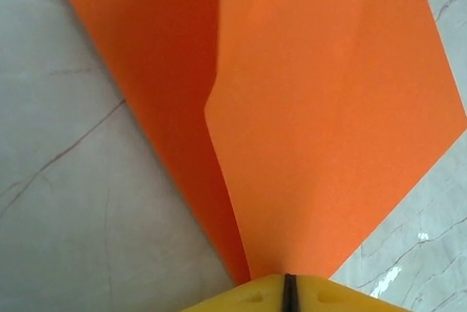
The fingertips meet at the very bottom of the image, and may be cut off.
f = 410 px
The side-to-side move that centers the gripper on the orange sheet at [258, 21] is 7 mm to the left.
Moving straight along its axis, the tool tip reaches the level of the orange sheet after 25 mm.
